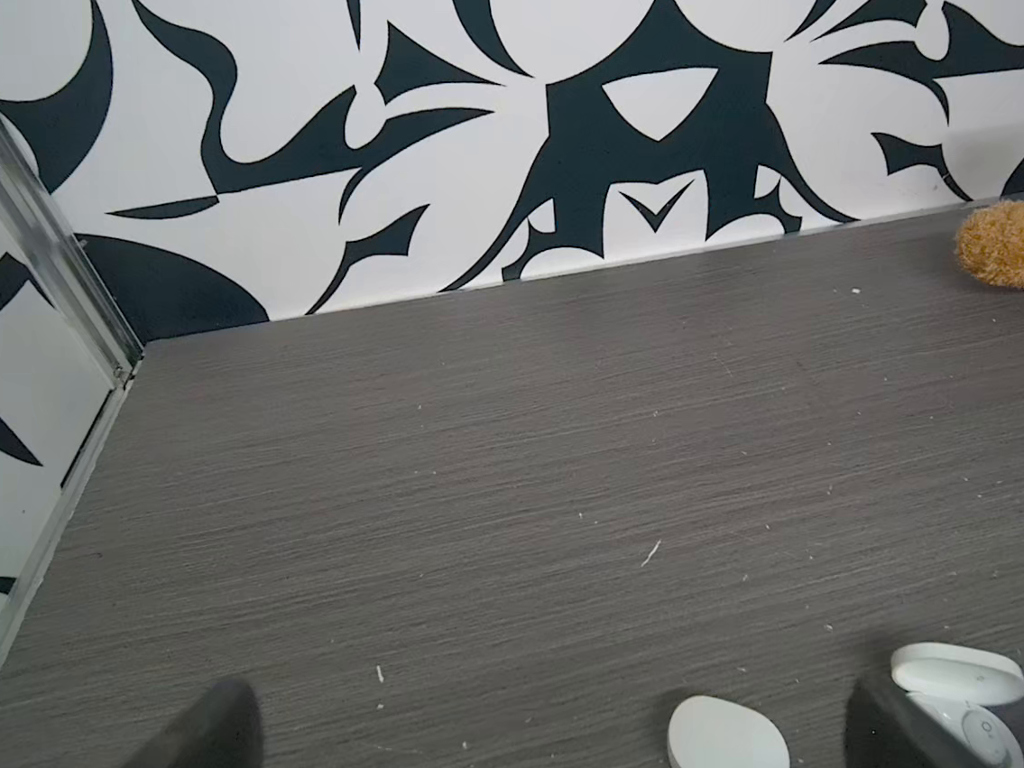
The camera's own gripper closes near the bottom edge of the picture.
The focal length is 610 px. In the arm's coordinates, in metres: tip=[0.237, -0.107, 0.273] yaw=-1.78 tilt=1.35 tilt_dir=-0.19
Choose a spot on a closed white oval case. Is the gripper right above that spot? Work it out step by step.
Closed white oval case: at (728, 752)
Going straight down, the gripper lands: below the picture
Gap right in the picture ≈ 0.078 m
Gap up in the picture ≈ 0.081 m
Picture right, in the arm's axes = (cos(yaw), sin(yaw)) = (cos(-1.78), sin(-1.78)) = (-0.208, -0.978)
Picture up, in the arm's axes = (-sin(yaw), cos(yaw)) = (0.978, -0.208)
Move = gap right × picture right + gap up × picture up = 0.078 × (-0.208, -0.978) + 0.081 × (0.978, -0.208) = (0.063, -0.093) m
Goal = tip + move = (0.237, -0.107) + (0.063, -0.093) = (0.300, -0.200) m
Length of the move = √(0.063² + (-0.093)²) = 0.112 m
Lined up (within 0.02 m)? 0.112 ≥ 0.02, so no
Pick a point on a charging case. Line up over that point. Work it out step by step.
Charging case: at (958, 677)
Going straight down, the gripper lands: below the picture
Gap right in the picture ≈ 0.201 m
Gap up in the picture ≈ 0.105 m
Picture right, in the arm's axes = (cos(yaw), sin(yaw)) = (cos(-1.78), sin(-1.78)) = (-0.208, -0.978)
Picture up, in the arm's axes = (-sin(yaw), cos(yaw)) = (0.978, -0.208)
Move = gap right × picture right + gap up × picture up = 0.201 × (-0.208, -0.978) + 0.105 × (0.978, -0.208) = (0.061, -0.218) m
Goal = tip + move = (0.237, -0.107) + (0.061, -0.218) = (0.298, -0.325) m
Length of the move = √(0.061² + (-0.218)²) = 0.226 m
Lined up before moving (within 0.02 m)? 0.226 ≥ 0.02, so no
